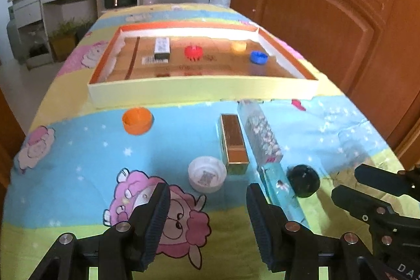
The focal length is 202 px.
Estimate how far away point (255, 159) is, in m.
0.18
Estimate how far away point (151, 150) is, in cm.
18.0
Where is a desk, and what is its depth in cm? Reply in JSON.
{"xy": [89, 160], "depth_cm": 16.2}
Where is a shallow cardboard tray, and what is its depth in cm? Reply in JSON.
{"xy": [200, 87], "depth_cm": 22.0}
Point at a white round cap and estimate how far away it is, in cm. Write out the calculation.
Position in the image: (207, 174)
Endpoints: (188, 176), (226, 173)
Size in the image = √((226 - 188)² + (176 - 173)²) = 38 px
Physical size ≈ 3.0 cm
Depth = focal length × physical size / size in the image = 202 × 3.0 / 38 = 15.9 cm
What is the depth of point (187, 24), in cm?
36.5
